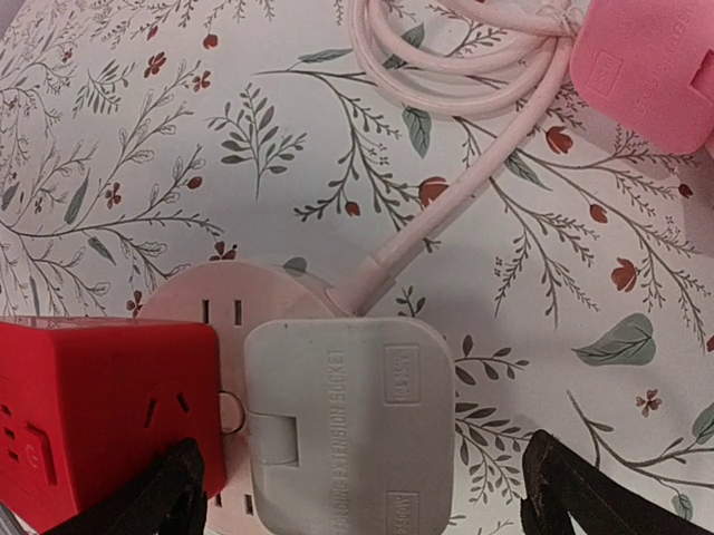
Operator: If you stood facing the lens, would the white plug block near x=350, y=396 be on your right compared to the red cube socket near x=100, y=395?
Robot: No.
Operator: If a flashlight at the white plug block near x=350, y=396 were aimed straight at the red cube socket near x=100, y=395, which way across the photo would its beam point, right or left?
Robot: Left.
